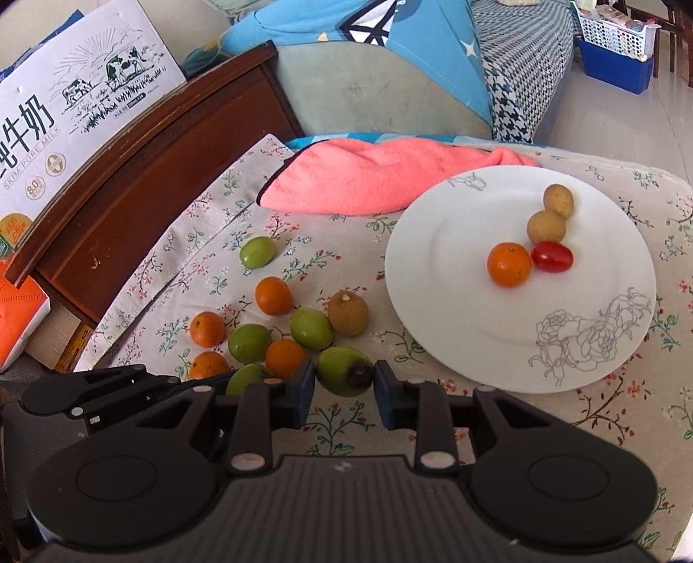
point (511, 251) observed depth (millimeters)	186
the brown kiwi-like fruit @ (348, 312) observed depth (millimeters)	212
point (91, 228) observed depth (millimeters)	311
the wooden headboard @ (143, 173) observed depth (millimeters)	342
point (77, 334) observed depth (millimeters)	426
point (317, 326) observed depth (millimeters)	216
